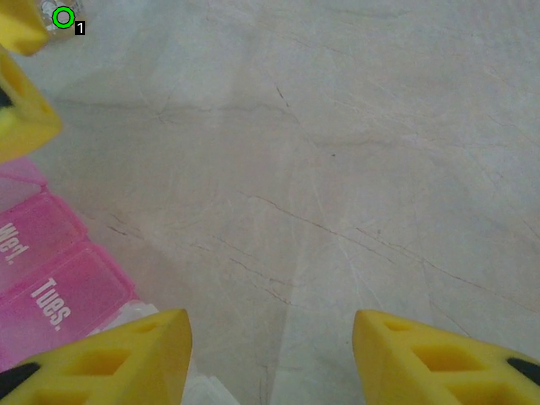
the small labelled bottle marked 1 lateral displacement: left by 13 cm
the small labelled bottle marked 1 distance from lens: 20 cm
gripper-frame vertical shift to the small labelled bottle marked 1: up by 9 cm
